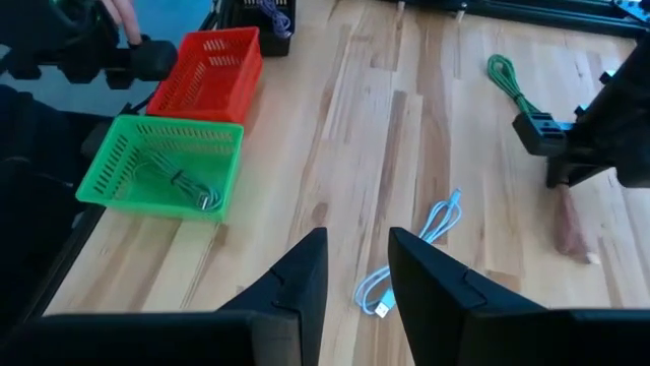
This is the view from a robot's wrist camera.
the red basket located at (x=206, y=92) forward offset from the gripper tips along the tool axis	40 centimetres
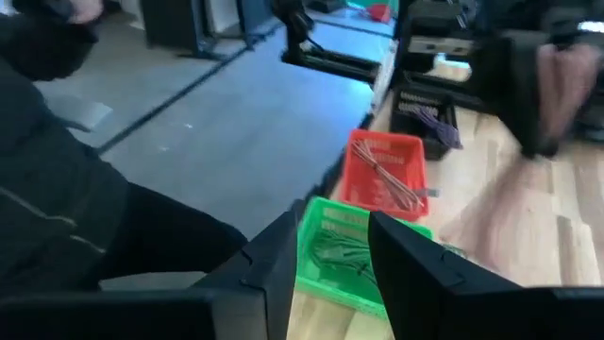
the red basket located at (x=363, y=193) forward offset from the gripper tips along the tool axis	33 centimetres
